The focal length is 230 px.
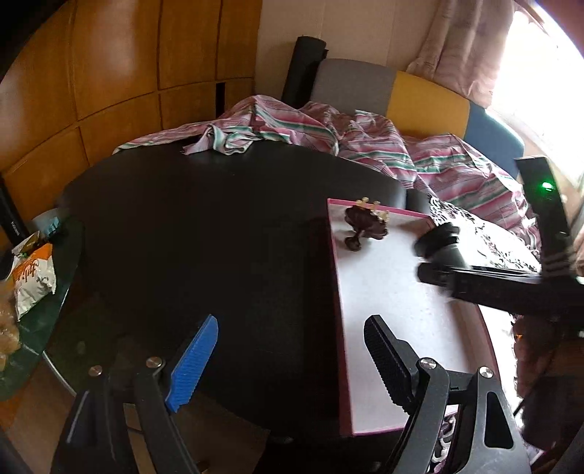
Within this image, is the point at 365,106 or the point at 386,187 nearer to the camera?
the point at 386,187

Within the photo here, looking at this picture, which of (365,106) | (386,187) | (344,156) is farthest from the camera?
(365,106)

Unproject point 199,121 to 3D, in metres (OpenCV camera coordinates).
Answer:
(-0.469, -0.689, 0.936)

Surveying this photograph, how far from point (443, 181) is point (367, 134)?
0.31 m

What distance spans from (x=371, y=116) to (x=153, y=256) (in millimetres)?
916

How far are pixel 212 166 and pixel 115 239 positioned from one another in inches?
10.27

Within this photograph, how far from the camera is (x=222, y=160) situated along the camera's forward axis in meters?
0.46

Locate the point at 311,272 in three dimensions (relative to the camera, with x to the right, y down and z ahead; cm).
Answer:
(2.6, 2.1, 26.8)

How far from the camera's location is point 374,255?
28.8 centimetres

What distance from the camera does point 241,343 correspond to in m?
0.20

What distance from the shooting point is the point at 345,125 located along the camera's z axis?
70.9 cm

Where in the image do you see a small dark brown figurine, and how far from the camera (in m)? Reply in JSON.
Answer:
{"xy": [365, 226], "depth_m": 0.276}

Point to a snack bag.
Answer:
[33, 284]

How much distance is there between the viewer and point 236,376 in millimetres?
176

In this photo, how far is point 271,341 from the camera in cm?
20.5

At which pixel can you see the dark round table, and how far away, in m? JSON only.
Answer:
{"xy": [204, 226], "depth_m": 0.307}

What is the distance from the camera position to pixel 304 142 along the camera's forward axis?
0.62 meters

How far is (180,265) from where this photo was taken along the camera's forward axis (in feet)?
0.83

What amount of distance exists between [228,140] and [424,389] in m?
0.59

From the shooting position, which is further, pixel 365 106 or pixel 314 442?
pixel 365 106

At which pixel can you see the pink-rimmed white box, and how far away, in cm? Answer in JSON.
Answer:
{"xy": [387, 292], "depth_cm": 24.7}
